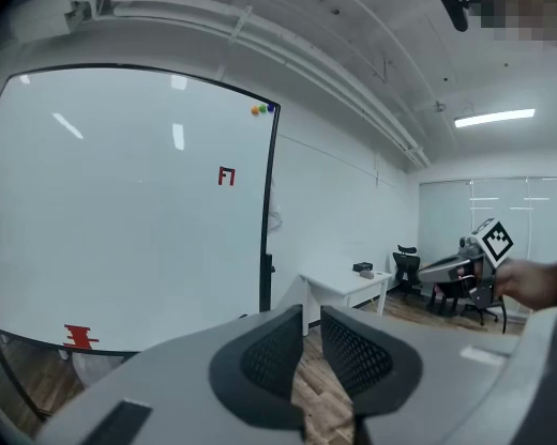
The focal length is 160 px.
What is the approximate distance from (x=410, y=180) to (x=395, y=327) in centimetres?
402.2

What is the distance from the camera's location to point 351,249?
6.757ft

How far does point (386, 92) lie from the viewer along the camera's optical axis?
1702mm

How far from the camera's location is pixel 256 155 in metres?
0.544

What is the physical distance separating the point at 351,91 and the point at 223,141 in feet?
6.008

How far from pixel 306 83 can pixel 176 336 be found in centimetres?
265.8

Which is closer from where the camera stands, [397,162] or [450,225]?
[450,225]

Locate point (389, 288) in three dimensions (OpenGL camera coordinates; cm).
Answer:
(213.2, -130.6, -256.2)

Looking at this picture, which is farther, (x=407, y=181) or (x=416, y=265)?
(x=407, y=181)

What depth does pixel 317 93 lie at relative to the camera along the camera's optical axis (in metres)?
1.828

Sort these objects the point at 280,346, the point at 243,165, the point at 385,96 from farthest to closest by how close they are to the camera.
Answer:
the point at 385,96 → the point at 243,165 → the point at 280,346

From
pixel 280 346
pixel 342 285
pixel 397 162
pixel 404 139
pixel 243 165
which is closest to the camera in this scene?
pixel 280 346

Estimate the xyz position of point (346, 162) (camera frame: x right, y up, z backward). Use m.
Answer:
(0.916, 0.849, -2.027)

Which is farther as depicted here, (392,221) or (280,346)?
(392,221)

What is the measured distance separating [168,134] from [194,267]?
1.317 ft

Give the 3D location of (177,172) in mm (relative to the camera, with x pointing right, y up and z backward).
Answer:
(-295, 143, -434)

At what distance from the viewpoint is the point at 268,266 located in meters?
0.566

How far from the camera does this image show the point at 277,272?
5.237 feet

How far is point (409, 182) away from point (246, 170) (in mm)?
3779

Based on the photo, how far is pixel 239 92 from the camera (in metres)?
0.497

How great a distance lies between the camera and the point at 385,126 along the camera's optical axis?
5.895 feet

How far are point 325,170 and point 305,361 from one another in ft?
6.847

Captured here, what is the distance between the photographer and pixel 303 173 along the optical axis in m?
1.729
